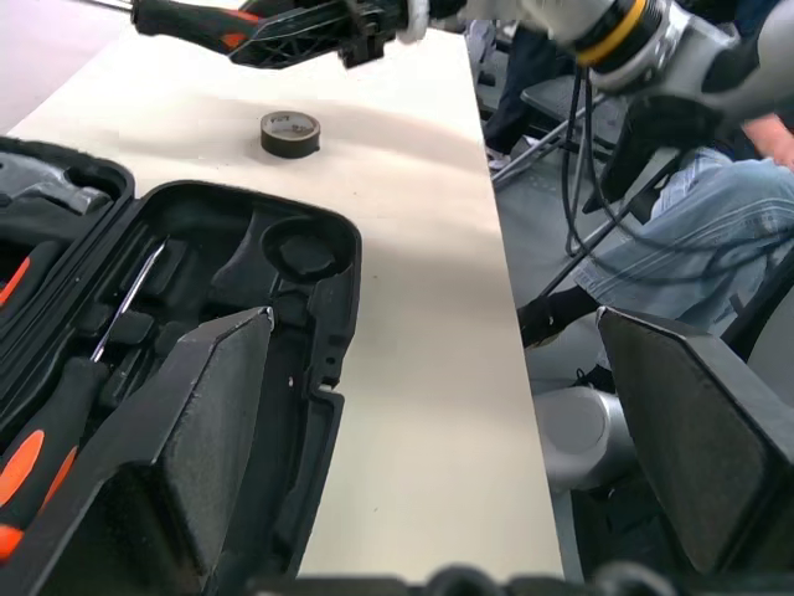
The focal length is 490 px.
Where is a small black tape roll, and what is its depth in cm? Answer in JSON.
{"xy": [290, 133], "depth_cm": 39.7}
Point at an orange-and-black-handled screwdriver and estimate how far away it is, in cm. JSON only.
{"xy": [37, 460], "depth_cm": 19.2}
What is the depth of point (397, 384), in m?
0.279
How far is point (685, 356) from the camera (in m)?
0.075
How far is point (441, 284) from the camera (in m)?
0.342
